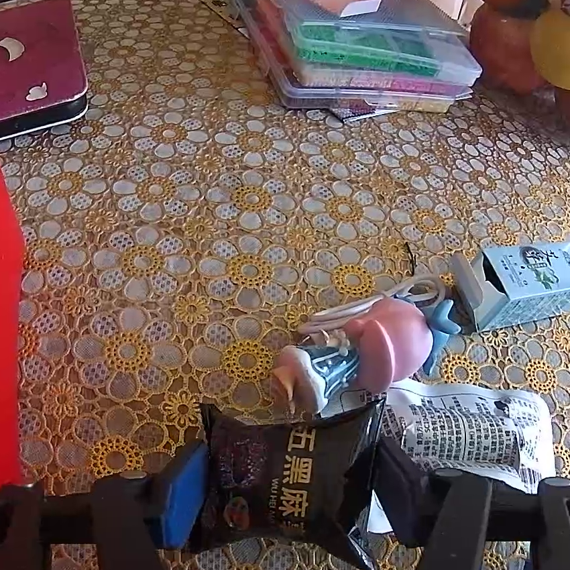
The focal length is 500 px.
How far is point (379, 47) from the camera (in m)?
0.275
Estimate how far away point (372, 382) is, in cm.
18.5
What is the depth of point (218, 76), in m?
0.302
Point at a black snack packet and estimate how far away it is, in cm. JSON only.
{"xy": [296, 481], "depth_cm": 12.5}
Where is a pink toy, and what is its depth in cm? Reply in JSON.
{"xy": [393, 338], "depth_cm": 17.8}
